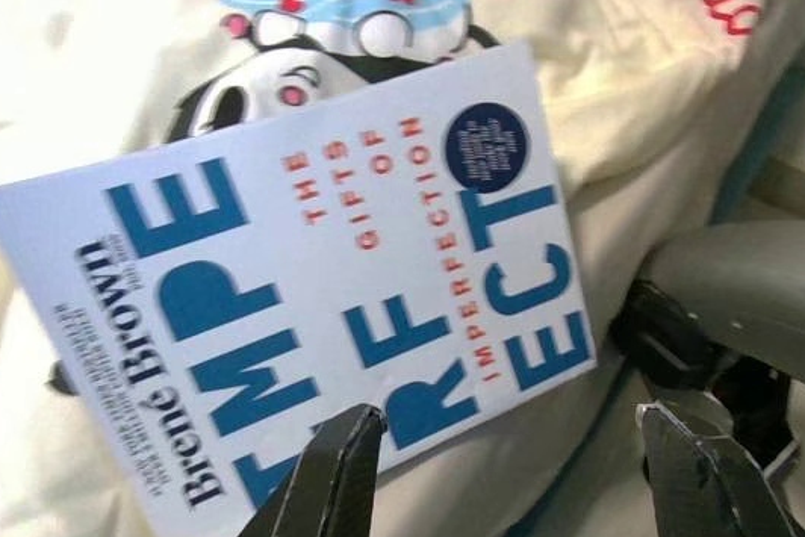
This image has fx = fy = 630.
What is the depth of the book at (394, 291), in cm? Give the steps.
True size ≈ 19.0 cm
Endpoints: (71, 381), (571, 242)
Size in the image = sqrt((571 - 71)^2 + (381 - 242)^2) = 519 px
Distance from the camera = focal length * true size / size in the image = 630 * 19.0 / 519 = 23.1 cm
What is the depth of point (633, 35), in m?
0.356
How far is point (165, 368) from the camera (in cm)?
21.4
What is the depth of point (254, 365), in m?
0.224
